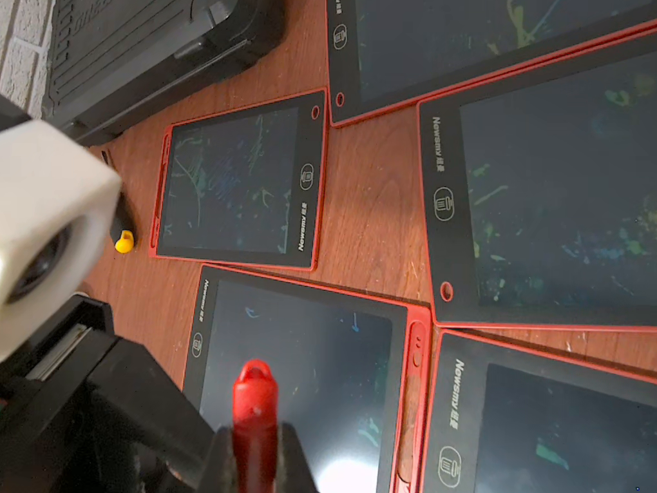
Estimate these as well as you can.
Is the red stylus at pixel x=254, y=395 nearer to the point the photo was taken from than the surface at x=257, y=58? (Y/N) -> Y.
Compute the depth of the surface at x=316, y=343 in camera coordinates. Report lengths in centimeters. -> 33.5
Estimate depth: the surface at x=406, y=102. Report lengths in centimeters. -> 31.8
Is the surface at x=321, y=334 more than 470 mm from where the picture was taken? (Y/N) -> N.
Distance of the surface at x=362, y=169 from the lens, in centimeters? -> 33.3
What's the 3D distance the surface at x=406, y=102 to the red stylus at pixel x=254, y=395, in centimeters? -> 27.0
